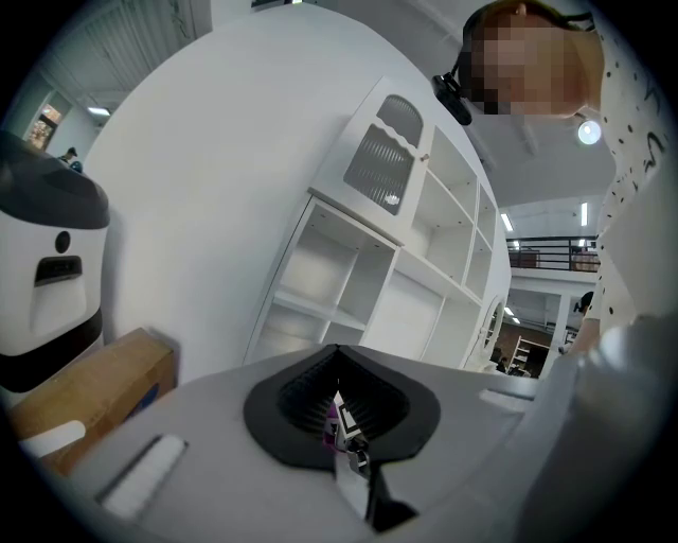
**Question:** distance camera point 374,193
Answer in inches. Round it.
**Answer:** Depth: 15 in.

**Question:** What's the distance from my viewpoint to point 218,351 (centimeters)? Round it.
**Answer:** 48 cm from the camera.

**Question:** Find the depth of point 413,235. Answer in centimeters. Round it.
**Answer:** Around 76 cm.

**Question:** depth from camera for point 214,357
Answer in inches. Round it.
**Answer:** Estimated at 19 in.

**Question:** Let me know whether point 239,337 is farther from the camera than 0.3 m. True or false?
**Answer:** true

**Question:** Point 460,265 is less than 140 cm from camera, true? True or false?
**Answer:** true

